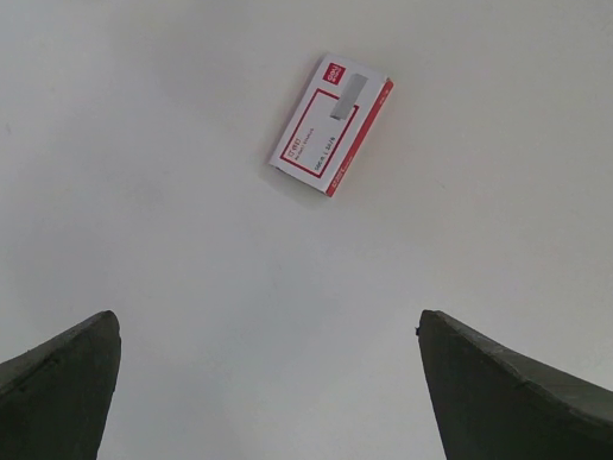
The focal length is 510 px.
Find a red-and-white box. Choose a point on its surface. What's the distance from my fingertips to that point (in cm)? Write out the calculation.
Where the fingertips would meet: at (269, 324), depth ≈ 14.9 cm
Red-and-white box: at (347, 93), depth ≈ 27.6 cm
Forward = object depth − fingertip depth = 27.6 − 14.9 = 12.7 cm
Right of the fingertips ≈ 4.0 cm
Down from the fingertips ≈ -11.0 cm
Total distance = √(forward² + right² + down²) = √(12.7² + 4.0² + (-11.0)²) = 17.3 cm
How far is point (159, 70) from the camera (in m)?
0.323
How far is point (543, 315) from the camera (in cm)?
24.4
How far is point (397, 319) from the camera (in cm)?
26.6
